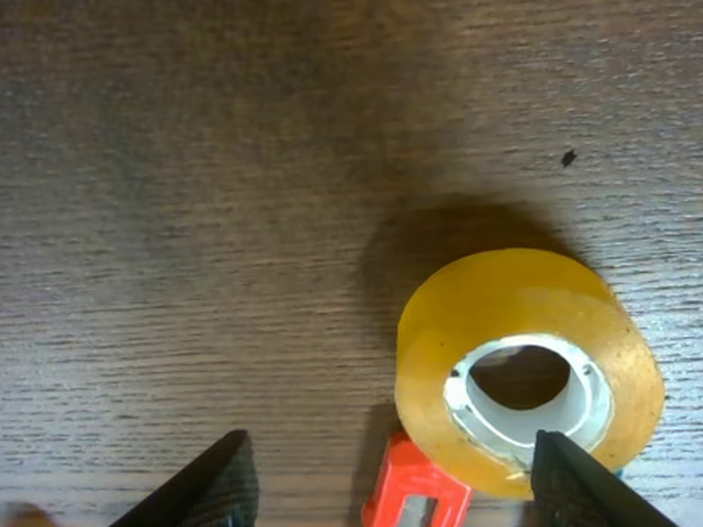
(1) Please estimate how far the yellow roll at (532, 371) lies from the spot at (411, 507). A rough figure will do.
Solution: Approx. 51 millimetres.
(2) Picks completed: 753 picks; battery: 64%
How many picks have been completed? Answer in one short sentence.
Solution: 753 picks have been completed.
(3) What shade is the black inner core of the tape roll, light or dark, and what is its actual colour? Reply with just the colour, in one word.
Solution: White
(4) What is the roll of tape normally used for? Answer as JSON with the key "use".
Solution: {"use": "sticking or sealing things"}
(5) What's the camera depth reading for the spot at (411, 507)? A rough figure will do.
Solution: Approx. 139 millimetres.
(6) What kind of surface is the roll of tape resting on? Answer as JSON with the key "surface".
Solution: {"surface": "dark brown wood"}
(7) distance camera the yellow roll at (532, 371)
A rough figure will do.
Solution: Approx. 122 millimetres.
